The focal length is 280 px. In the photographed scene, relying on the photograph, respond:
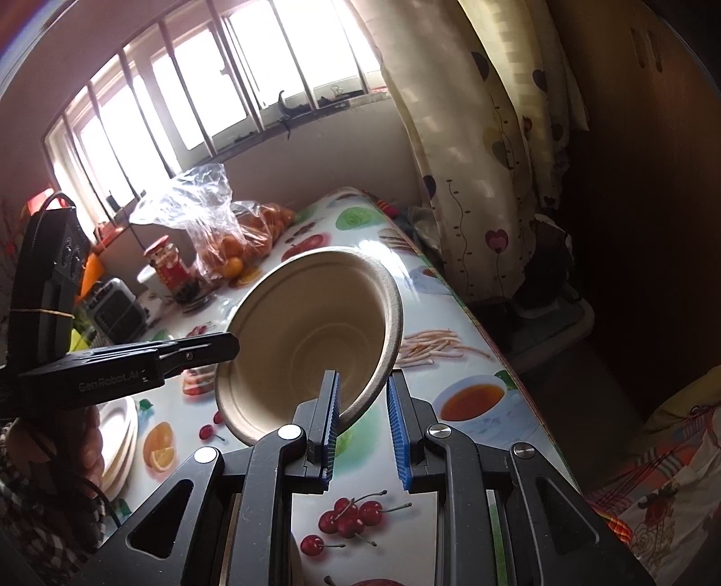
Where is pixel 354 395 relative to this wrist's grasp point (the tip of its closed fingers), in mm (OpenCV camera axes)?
(-4, 18, 37)

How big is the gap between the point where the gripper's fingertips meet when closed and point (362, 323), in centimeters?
6.3

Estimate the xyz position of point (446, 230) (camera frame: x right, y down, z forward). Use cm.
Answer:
(15.3, -13.6, 46.2)

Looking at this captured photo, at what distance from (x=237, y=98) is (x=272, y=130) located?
18.6cm

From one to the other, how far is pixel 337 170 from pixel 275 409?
24.41 inches

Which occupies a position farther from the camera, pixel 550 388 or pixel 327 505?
pixel 550 388

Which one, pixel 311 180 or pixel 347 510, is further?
pixel 311 180

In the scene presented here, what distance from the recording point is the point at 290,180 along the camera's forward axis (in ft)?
2.05

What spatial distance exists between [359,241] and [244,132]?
1.642ft

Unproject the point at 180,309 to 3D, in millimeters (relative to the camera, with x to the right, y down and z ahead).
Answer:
(-360, 5, 475)

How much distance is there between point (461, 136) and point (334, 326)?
37.0 centimetres

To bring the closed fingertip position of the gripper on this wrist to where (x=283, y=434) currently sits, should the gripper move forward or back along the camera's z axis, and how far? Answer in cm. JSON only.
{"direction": "back", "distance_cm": 5.2}

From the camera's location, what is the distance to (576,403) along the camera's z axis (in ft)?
1.88

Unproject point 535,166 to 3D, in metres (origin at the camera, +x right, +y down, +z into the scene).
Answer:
(0.489, -0.391, 0.590)

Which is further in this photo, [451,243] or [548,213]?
[548,213]

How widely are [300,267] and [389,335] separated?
10.2 cm

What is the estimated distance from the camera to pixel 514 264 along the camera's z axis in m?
0.43

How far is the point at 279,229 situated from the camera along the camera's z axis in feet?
1.78

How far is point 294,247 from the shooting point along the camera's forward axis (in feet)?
1.61

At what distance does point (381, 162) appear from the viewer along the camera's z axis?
64.0cm

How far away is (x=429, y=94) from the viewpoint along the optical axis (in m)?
0.34

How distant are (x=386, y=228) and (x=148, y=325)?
21.13 inches

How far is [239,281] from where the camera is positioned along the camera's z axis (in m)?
0.47

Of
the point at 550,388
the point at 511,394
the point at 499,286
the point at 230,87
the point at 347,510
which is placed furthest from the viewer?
the point at 550,388

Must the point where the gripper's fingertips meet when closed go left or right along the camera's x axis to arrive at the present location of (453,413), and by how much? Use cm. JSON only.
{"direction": "right", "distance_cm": 6.7}

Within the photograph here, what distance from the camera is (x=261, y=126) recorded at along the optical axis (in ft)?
1.81

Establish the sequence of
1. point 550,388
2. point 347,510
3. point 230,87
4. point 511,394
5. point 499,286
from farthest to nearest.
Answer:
point 550,388 → point 230,87 → point 499,286 → point 511,394 → point 347,510
